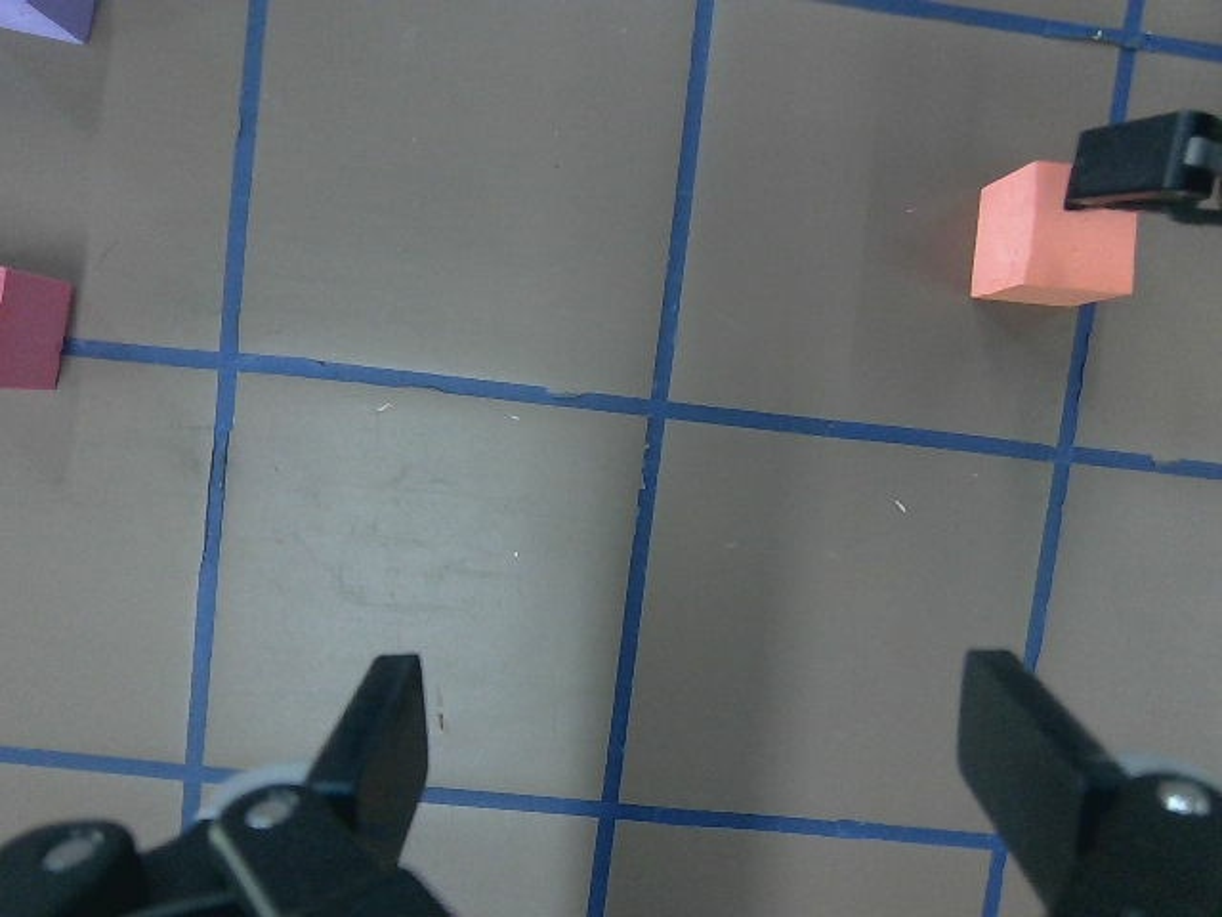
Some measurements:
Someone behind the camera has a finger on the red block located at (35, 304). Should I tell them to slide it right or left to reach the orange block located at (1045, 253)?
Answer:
Right.
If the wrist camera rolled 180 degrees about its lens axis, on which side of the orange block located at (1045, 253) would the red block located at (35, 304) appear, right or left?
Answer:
Right.
